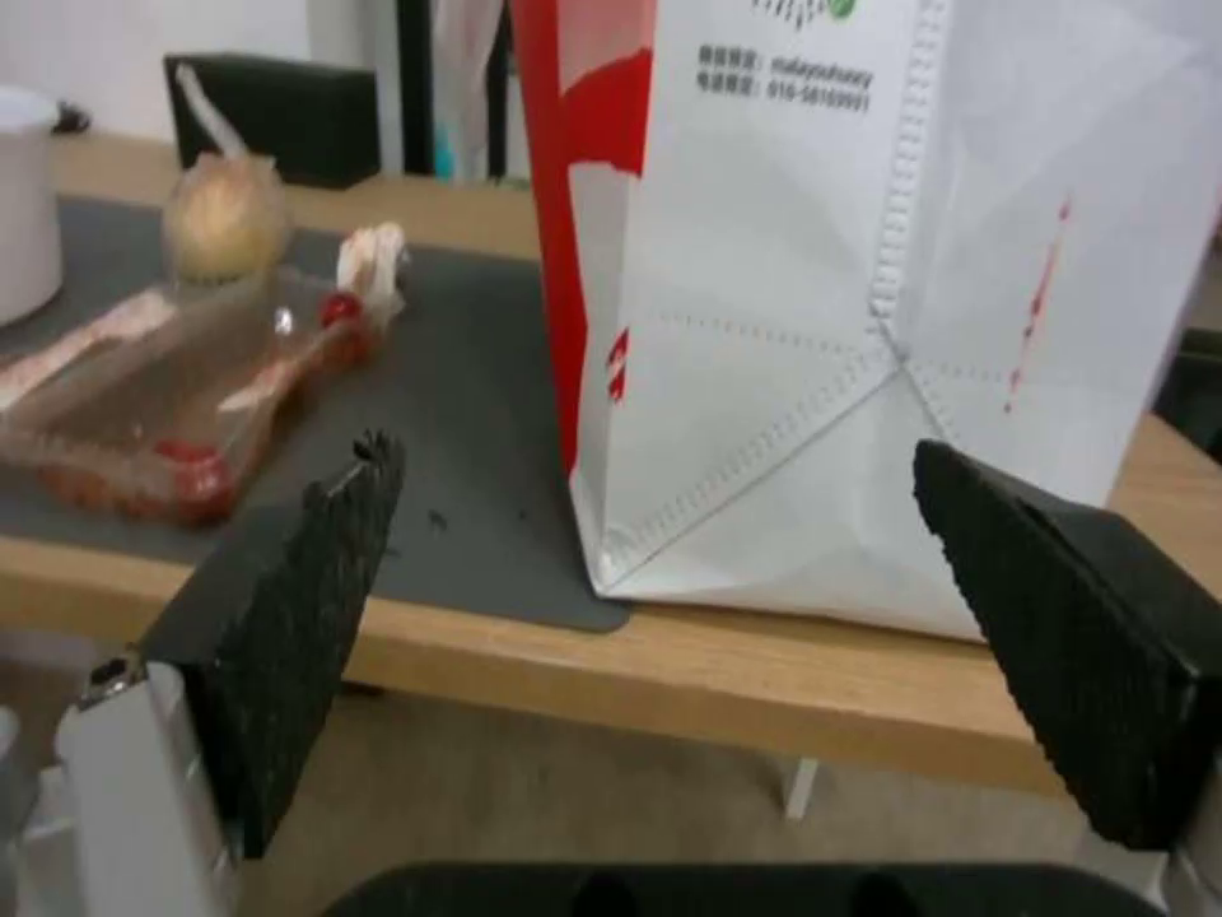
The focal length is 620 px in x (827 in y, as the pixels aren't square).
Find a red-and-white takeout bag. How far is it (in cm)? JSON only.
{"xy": [866, 307], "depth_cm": 22.5}
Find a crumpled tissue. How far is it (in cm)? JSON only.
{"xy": [373, 261], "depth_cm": 46.3}
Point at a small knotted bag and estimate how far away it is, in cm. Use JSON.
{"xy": [227, 215], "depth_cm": 46.7}
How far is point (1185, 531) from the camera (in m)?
0.377
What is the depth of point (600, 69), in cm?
22.1
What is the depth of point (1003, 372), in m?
0.229
